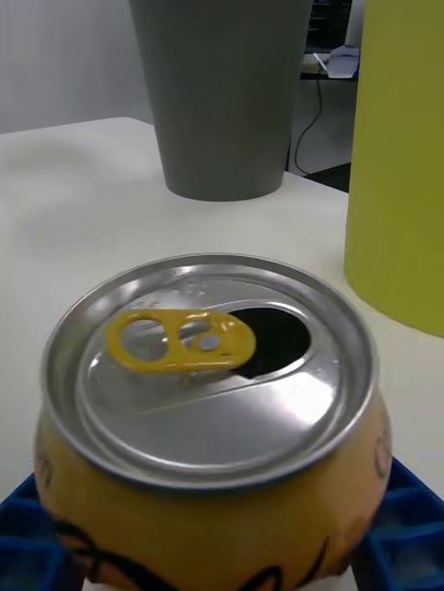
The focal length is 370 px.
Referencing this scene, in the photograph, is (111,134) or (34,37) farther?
(34,37)

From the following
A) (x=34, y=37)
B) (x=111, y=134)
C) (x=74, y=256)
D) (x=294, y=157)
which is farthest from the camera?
(x=294, y=157)

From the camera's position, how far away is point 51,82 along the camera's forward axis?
131.7cm

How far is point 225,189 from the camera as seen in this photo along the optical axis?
0.453 meters

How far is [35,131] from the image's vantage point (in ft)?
2.796

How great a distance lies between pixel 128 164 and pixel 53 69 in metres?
0.998

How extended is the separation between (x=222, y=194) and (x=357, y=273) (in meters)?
0.226

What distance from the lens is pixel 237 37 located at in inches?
13.62

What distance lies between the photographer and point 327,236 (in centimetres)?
38.1

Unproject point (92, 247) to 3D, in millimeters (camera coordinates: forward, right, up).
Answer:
(374, -132, 49)

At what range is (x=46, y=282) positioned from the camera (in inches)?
12.55

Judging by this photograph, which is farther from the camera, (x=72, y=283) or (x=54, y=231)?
(x=54, y=231)

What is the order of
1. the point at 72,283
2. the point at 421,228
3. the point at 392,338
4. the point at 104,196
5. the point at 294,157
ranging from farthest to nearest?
the point at 294,157 > the point at 104,196 > the point at 72,283 > the point at 392,338 > the point at 421,228

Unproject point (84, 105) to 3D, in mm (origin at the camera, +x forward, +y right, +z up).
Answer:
(1422, -533, 740)

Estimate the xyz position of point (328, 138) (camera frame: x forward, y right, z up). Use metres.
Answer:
(2.420, 0.694, 1.030)

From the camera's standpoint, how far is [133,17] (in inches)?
15.26

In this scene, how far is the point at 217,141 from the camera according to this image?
1.357 feet

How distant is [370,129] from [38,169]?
55.4cm

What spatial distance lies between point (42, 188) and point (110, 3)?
119.3 centimetres

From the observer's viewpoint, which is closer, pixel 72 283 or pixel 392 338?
pixel 392 338

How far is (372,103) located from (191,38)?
21.7cm

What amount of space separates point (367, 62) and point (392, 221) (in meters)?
0.098

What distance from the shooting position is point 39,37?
48.73 inches
